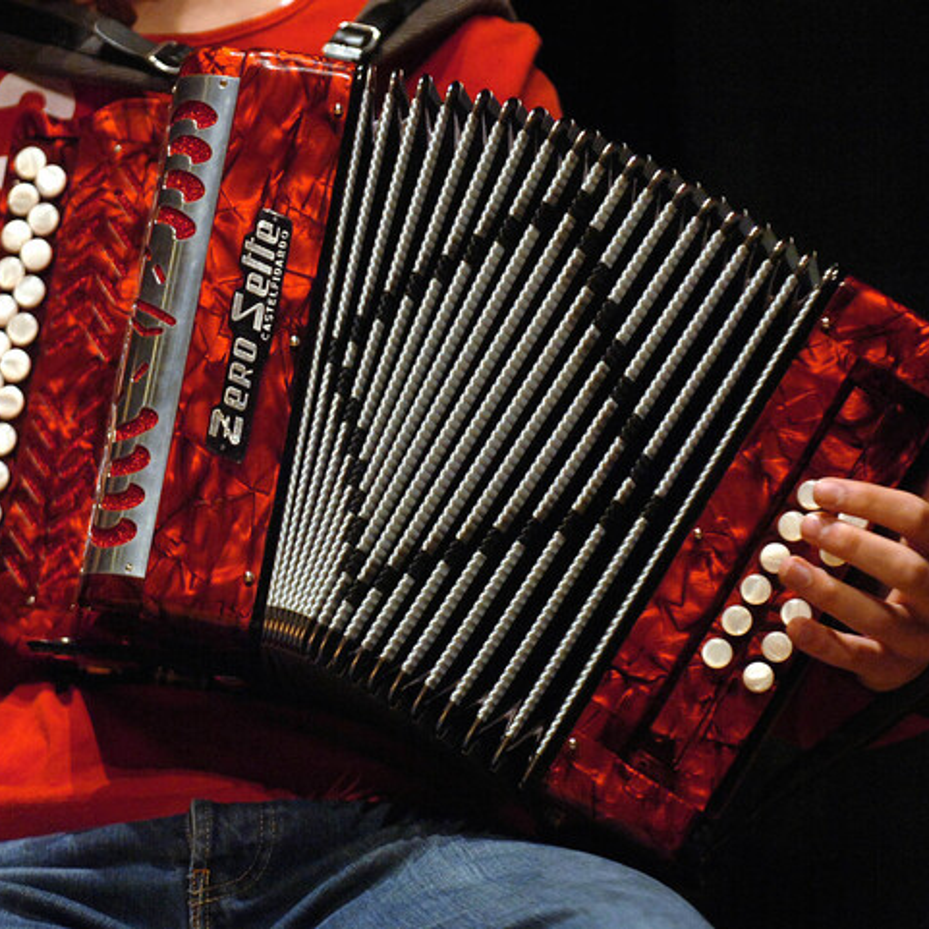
Estimate the camera's range to the brand logo on accordion at (250, 333).
Estimated at 934 mm.

Compute the depth of the accordion at (474, 429) in camera coordinates.
Somewhere near 935 mm.

How far does the brand logo on accordion at (250, 333) sit from the accordion at (474, 429)?
That's roughly 115 mm.

